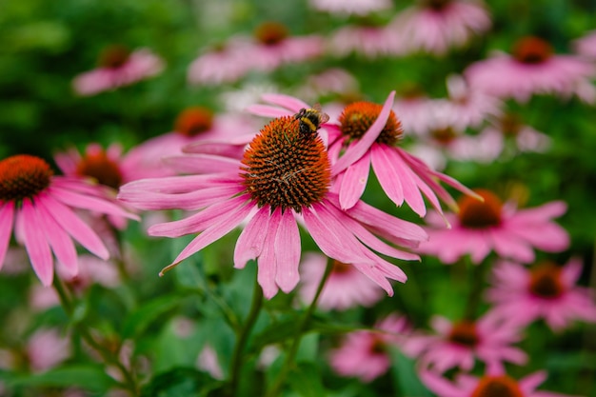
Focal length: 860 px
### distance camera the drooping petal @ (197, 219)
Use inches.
The drooping petal @ (197, 219) has a depth from the camera of 11.9 inches.

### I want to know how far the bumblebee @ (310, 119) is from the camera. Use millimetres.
From the lens, the bumblebee @ (310, 119) is about 318 millimetres away.

